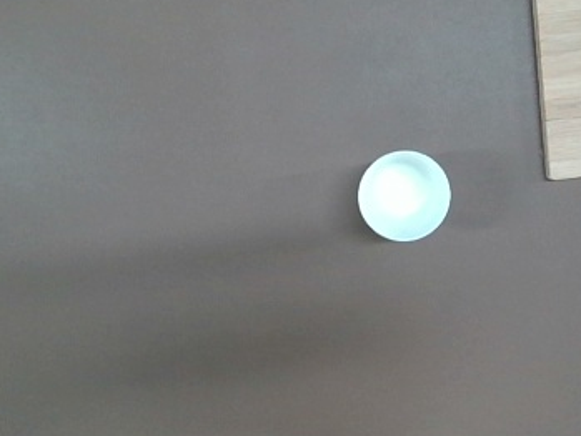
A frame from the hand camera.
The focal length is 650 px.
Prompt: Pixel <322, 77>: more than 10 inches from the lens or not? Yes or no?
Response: yes

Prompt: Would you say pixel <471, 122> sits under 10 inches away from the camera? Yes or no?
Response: no

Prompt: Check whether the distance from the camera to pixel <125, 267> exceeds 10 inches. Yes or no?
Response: yes

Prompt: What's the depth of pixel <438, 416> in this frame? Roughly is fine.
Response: Pixel <438, 416> has a depth from the camera of 25 inches.

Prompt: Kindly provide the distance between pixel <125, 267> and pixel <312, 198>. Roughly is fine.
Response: The direct distance between pixel <125, 267> and pixel <312, 198> works out to 8 inches.

